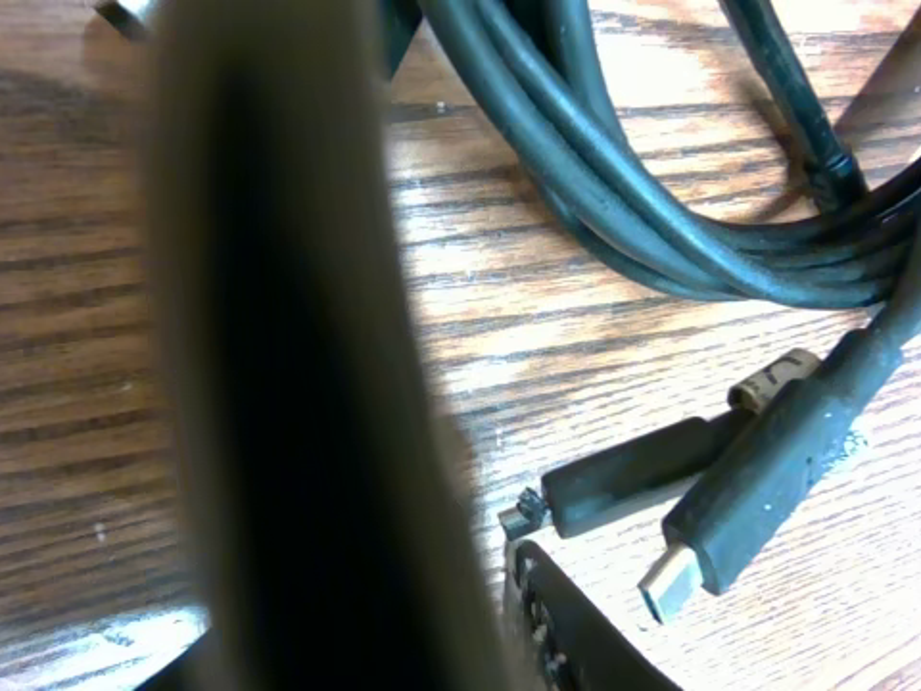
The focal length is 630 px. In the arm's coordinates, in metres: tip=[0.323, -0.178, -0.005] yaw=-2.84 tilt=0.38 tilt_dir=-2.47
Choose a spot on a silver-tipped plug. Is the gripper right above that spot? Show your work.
Silver-tipped plug: pixel (672, 582)
Spot straight below the gripper: (414, 563)
Error right in the picture ≈ 0.022 m
Error up in the picture ≈ 0.013 m (measured in the arm's xy plane; from this camera angle, the point appears below the landing spot)
Picture right, in the arm's axes = (cos(yaw), sin(yaw)) = (cos(-2.84), sin(-2.84)) = (-0.955, -0.297)
Picture up, in the arm's axes = (-sin(yaw), cos(yaw)) = (0.297, -0.955)
Move = error right × picture right + error up × picture up = 0.022 × (-0.955, -0.297) + 0.013 × (0.297, -0.955) = (-0.017, -0.019) m
New position = tip + move = (0.323, -0.178) + (-0.017, -0.019) = (0.306, -0.197) m
Length of the move = √((-0.017)² + (-0.019)²) = 0.025 m
Lined up (within 0.02 m)? 0.025 ≥ 0.02, so no
